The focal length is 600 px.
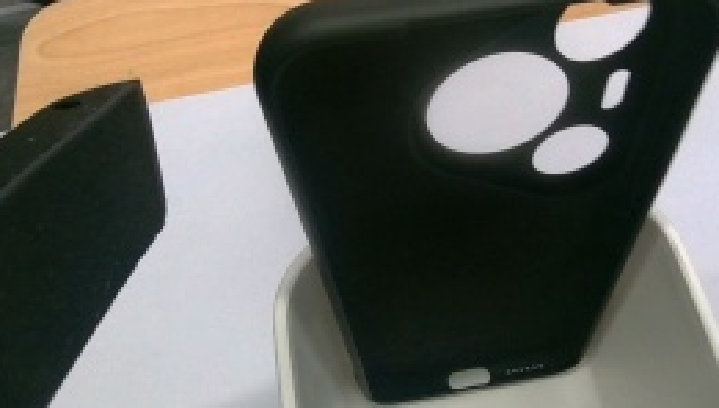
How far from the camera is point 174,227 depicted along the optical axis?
0.846 ft

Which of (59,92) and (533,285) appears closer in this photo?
(533,285)

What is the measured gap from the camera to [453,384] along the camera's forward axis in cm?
21.4

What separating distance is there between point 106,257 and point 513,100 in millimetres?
218

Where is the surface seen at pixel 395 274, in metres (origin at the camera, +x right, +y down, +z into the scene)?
(0.009, 0.017, 0.146)

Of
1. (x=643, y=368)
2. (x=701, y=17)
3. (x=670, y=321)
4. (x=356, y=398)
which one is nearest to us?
(x=701, y=17)

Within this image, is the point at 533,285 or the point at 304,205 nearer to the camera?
the point at 304,205

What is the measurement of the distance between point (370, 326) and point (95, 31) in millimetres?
260

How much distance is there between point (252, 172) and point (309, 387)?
0.130 metres

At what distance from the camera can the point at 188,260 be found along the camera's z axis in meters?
0.252

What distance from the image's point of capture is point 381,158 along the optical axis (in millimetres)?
111

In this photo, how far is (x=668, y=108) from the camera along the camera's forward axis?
109mm

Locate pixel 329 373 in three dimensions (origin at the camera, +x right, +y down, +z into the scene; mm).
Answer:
(-9, 51, 187)

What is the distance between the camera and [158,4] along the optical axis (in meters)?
0.339

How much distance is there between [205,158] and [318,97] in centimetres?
18.6

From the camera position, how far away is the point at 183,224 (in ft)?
0.846

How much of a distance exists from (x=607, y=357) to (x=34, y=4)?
1.285 metres

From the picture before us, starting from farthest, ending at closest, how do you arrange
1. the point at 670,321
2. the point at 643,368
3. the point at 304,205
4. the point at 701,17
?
the point at 643,368
the point at 670,321
the point at 304,205
the point at 701,17

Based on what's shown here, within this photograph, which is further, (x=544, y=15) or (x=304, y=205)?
(x=304, y=205)

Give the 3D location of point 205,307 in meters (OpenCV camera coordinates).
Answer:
(-0.059, 0.040, 0.243)

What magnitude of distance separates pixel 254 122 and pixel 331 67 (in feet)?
0.626

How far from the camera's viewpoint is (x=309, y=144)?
104 mm

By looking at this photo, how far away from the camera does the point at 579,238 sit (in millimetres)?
144
